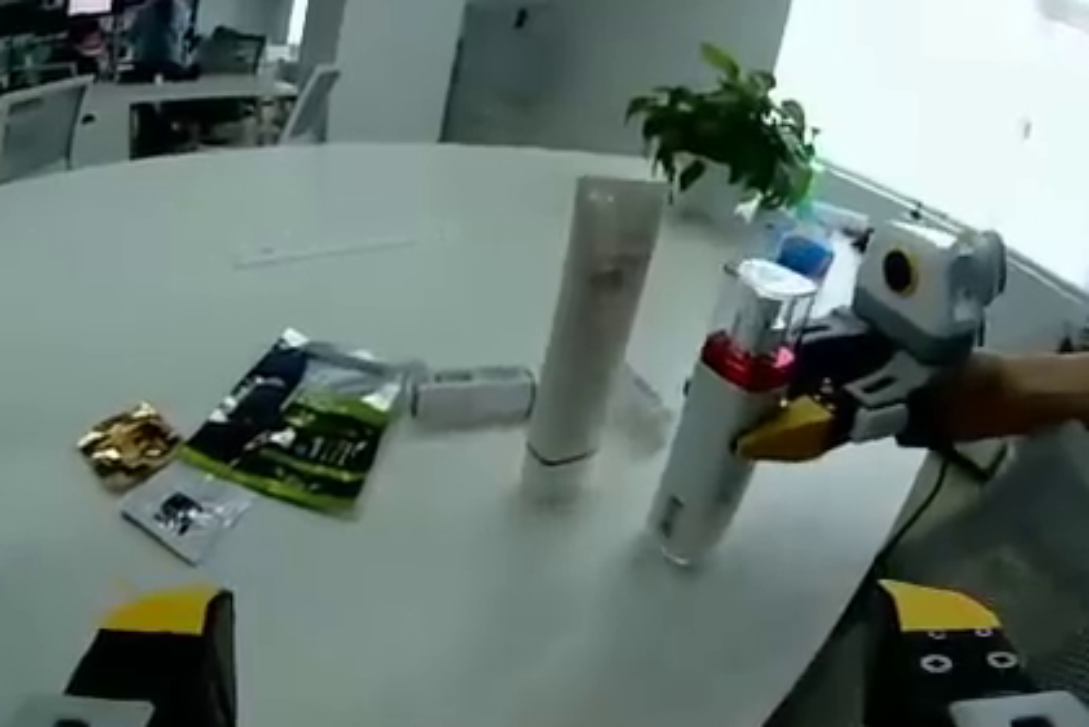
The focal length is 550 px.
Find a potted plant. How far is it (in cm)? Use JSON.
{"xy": [725, 141], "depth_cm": 94.8}
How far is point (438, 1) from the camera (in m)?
2.583
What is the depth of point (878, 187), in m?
2.019
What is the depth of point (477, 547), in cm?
27.5
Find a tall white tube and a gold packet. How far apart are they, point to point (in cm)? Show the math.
Tall white tube: at (614, 210), depth ≈ 23.4 cm
Gold packet: at (133, 443), depth ≈ 26.0 cm
Gap across the image ≈ 30.8 cm
Depth gap = 26.0 - 23.4 = 2.6 cm
Total distance = √(gap across the image² + depth gap²) = √(30.8² + 2.6²) = 30.9 cm
